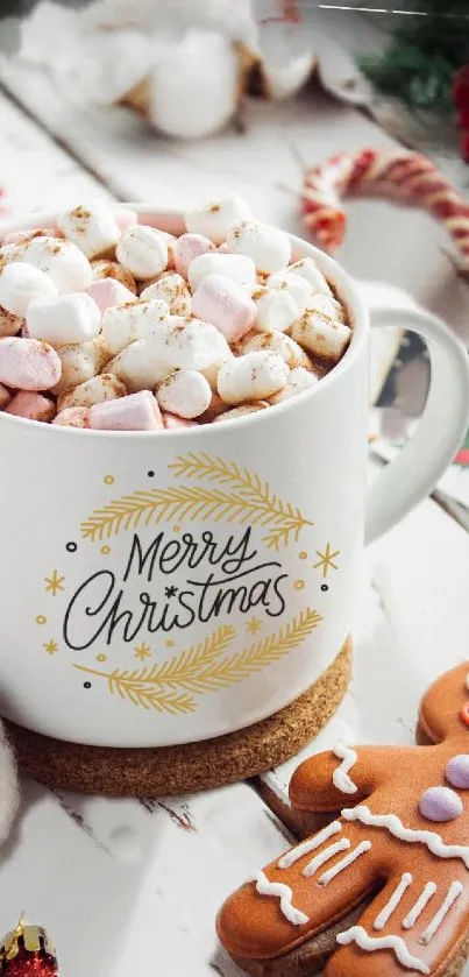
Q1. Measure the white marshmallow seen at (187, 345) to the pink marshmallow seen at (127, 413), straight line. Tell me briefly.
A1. ~2.1 centimetres

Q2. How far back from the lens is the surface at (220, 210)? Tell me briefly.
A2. Close to 42.6 centimetres.

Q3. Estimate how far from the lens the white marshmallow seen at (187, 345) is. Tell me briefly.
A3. Around 38.2 centimetres.

